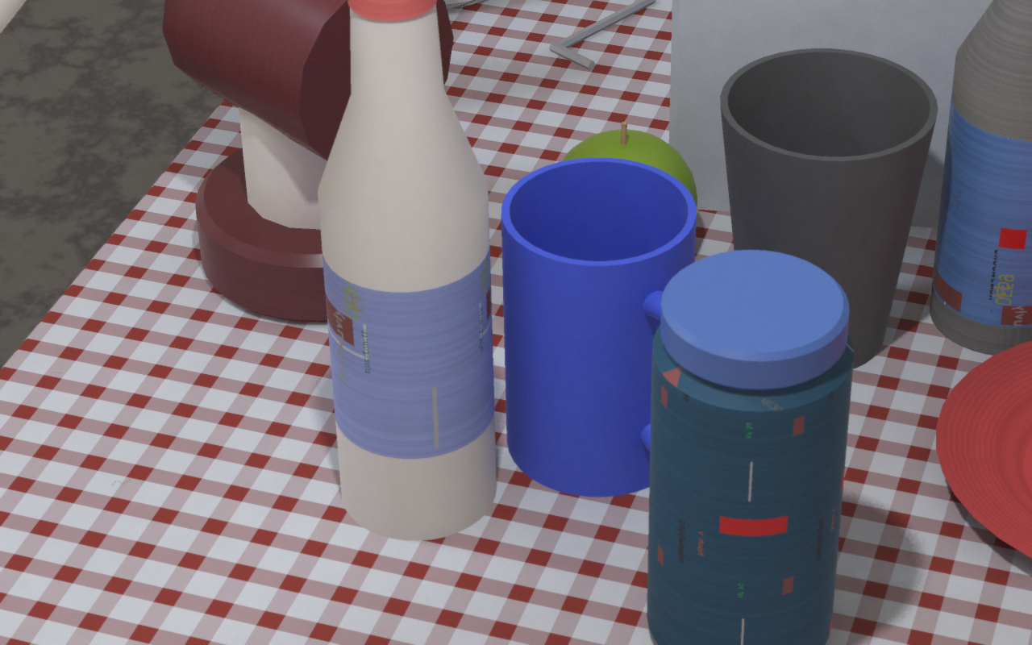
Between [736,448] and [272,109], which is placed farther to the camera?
[272,109]

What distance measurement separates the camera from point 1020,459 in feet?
3.07

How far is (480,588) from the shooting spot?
2.916 ft

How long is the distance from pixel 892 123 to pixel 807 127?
0.04m

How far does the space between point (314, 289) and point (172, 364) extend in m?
0.07

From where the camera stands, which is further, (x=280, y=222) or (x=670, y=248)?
(x=280, y=222)

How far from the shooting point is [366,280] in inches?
33.18

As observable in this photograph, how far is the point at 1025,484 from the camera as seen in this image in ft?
3.03

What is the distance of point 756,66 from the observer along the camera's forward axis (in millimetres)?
970

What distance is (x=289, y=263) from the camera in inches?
39.47

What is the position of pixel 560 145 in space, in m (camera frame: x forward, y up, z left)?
(1.132, 0.083, -0.021)

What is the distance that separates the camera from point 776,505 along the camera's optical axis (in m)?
0.79

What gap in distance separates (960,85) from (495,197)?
0.790 feet

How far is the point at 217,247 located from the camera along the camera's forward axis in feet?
3.34

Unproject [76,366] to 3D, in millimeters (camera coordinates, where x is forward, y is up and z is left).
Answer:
(1001, -18, 182)

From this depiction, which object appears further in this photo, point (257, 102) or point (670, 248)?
point (257, 102)

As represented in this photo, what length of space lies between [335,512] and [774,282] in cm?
22.1
